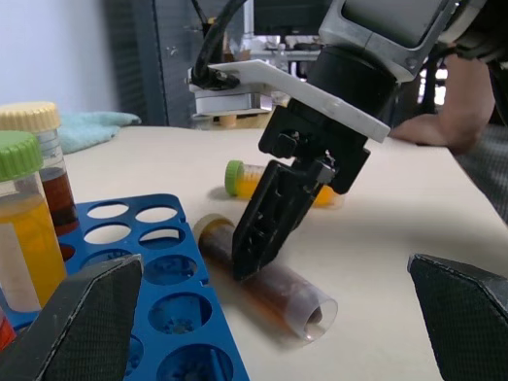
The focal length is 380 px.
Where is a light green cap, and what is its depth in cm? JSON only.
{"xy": [235, 165], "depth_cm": 38.6}
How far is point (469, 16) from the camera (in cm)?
21.3
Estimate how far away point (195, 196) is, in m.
0.39
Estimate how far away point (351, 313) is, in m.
0.23
